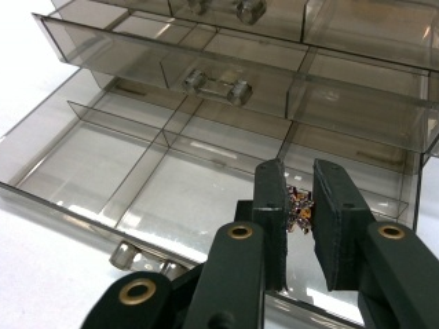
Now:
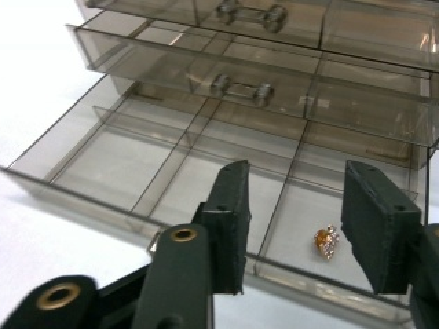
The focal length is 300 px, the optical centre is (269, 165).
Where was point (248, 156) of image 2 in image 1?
[229, 156]
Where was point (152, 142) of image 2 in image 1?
[129, 140]
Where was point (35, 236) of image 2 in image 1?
out of view
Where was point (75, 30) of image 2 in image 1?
[42, 20]
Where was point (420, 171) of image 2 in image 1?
[414, 176]
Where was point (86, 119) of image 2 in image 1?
[61, 113]
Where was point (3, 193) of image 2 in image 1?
out of view
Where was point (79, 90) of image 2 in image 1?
[58, 82]
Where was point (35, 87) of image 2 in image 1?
[13, 78]
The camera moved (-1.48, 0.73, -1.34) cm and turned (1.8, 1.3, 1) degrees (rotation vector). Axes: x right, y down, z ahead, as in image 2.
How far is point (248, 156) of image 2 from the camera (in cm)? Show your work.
In image 1: (229, 156)
Lens distortion: small
Corrected for the turn = (229, 156) rotated by (-1.8, -1.3, -1) degrees = (222, 166)
Shift in x = 222 - 248 = -26 px
Pixels from centre = 222 - 269 = -47 px
Depth = (focal length × move right - pixels from centre × move ahead) / shift = (300 × (-1.48) - (-47) × (-1.34)) / (-26) = (-444 - 62.98) / (-26) = -506.98 / (-26) = 19.5 cm
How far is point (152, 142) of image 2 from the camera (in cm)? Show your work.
In image 1: (129, 140)
Lens distortion: small
Corrected for the turn = (129, 140) rotated by (-1.8, -1.3, -1) degrees = (121, 152)
Shift in x = 121 - 152 = -31 px
Pixels from centre = 121 - 269 = -148 px
Depth = (focal length × move right - pixels from centre × move ahead) / shift = (300 × (-1.48) - (-148) × (-1.34)) / (-31) = (-444 - 198.32) / (-31) = -642.32 / (-31) = 20.7 cm
